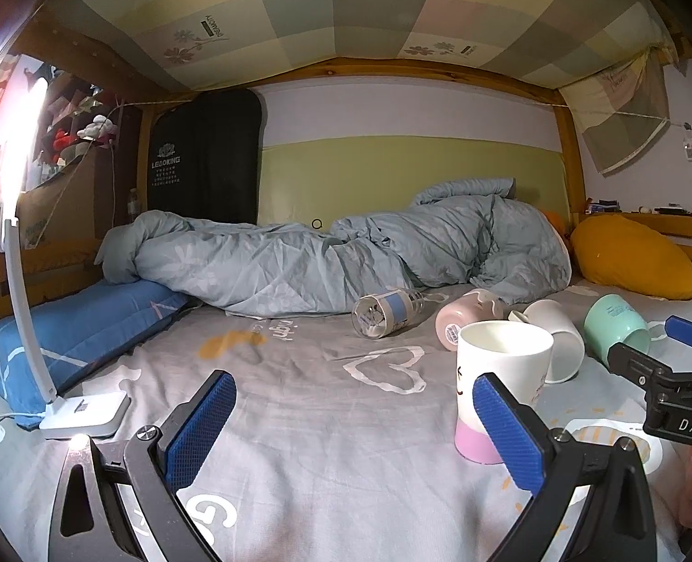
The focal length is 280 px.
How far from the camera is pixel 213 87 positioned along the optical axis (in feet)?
2.819

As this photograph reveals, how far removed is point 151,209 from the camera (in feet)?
3.077

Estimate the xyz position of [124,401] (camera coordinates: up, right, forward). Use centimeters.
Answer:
(-14.0, -26.6, 23.3)

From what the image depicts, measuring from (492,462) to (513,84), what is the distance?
58.07 inches

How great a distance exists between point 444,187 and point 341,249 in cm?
48.3

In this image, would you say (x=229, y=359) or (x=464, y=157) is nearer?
(x=229, y=359)

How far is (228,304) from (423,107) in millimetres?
1059

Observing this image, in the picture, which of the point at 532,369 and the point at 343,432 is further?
the point at 343,432

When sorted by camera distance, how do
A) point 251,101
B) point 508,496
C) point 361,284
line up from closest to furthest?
point 508,496
point 361,284
point 251,101

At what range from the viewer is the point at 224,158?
3.104ft

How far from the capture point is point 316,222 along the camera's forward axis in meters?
1.067

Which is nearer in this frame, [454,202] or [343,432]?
[343,432]

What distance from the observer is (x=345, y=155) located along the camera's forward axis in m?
1.025

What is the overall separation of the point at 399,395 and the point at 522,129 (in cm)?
135.7

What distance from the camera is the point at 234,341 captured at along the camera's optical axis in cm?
48.0

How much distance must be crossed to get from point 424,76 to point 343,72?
0.345 m

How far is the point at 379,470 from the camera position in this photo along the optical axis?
0.597 feet

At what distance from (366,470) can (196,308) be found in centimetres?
68.0

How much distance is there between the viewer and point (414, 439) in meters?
0.218

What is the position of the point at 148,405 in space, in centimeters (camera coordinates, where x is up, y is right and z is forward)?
(-14.2, -23.3, 24.6)

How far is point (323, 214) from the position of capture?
1.062 metres

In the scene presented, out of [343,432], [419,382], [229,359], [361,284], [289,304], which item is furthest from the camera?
[361,284]

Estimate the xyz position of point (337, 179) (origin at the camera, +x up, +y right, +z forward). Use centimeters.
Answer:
(39.3, -3.3, 104.0)
